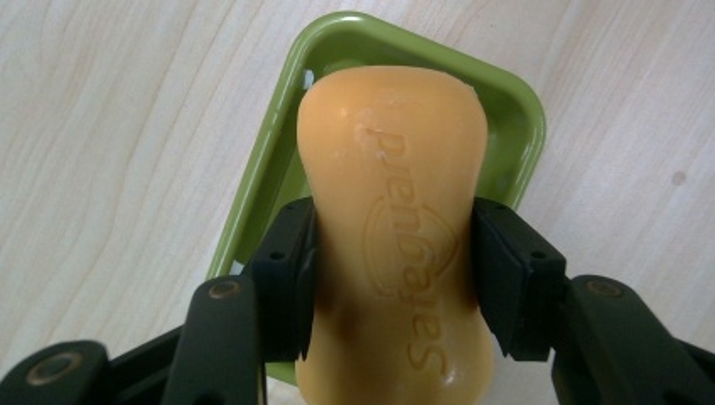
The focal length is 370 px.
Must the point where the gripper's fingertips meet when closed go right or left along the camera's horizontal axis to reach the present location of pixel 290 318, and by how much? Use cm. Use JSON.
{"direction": "left", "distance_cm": 2.3}

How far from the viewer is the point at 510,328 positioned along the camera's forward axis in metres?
0.07

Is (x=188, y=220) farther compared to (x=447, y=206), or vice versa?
(x=188, y=220)

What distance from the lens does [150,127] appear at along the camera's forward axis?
0.499ft

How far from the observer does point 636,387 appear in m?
0.05

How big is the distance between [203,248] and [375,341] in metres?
0.10

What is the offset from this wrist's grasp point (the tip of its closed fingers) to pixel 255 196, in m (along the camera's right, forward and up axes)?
(-0.044, 0.011, 0.010)

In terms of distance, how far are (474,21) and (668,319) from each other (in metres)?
0.16

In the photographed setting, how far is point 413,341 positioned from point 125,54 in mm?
158

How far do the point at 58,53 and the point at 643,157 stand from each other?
0.827 feet

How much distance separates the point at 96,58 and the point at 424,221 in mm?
154

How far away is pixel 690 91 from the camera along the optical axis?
0.16m

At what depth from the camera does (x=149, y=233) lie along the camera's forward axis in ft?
0.51

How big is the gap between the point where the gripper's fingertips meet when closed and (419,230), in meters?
0.03

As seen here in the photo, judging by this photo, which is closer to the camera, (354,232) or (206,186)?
(354,232)

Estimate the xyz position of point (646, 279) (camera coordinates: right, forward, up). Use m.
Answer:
(0.131, 0.165, -0.035)

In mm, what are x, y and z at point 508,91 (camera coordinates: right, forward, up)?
(51, 123, 37)

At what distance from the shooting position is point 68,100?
15.0 cm

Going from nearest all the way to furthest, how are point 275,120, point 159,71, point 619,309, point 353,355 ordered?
1. point 619,309
2. point 353,355
3. point 275,120
4. point 159,71

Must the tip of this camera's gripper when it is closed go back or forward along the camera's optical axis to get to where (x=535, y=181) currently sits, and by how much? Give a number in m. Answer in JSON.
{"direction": "forward", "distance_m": 0.046}

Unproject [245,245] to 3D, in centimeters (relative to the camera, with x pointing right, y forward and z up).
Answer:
(-4.0, 12.9, -1.5)

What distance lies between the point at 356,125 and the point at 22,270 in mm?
169

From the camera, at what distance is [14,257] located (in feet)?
0.51

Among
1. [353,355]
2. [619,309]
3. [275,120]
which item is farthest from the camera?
[275,120]

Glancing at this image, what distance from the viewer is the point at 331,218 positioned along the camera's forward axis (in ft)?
0.28

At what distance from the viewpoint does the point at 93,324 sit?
0.16m

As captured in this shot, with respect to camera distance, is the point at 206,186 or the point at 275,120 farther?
the point at 206,186
